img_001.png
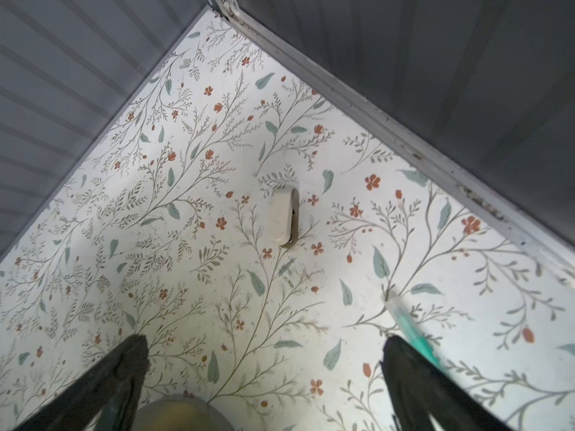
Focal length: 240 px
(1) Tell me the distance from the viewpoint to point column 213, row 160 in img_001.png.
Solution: about 14 inches
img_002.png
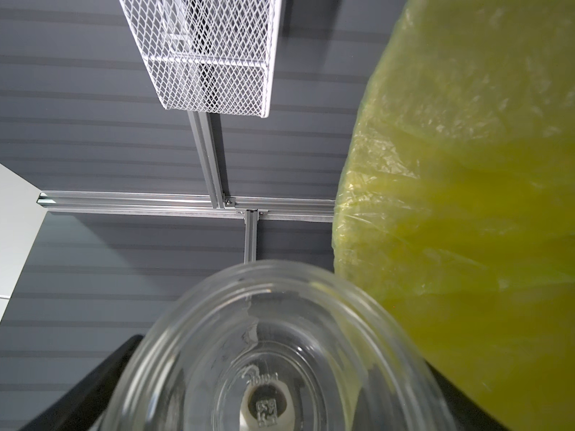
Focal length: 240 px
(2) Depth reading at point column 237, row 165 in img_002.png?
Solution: about 21 inches
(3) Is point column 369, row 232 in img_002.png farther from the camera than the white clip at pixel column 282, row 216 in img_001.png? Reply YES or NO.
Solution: NO
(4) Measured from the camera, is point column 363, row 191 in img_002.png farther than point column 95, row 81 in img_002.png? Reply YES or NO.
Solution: NO
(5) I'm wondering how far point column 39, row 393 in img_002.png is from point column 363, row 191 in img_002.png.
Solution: about 28 inches
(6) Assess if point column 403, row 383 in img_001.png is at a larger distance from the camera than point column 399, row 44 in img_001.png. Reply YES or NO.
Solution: NO
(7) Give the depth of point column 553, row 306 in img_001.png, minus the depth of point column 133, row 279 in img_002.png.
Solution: -13 inches
